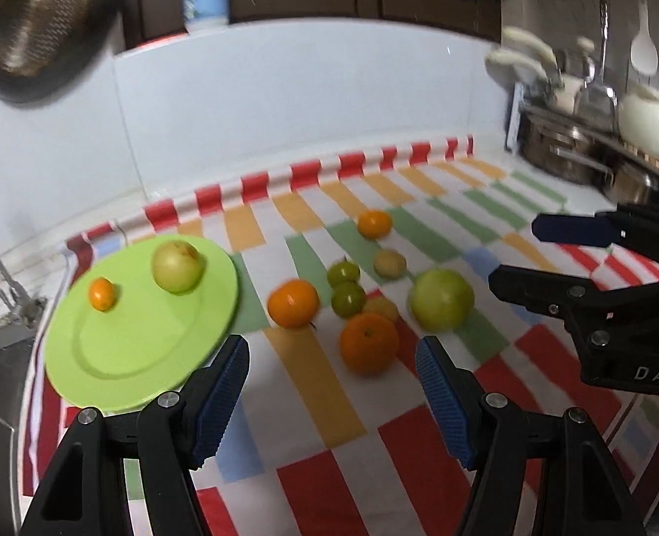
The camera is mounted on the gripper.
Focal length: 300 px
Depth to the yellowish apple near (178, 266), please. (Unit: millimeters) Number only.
248
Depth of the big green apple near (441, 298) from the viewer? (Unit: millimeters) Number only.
204
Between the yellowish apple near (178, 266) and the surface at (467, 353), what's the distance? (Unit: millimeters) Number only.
253
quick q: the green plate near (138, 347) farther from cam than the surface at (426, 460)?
yes
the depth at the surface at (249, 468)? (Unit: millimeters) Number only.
152
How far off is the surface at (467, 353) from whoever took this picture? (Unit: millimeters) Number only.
208
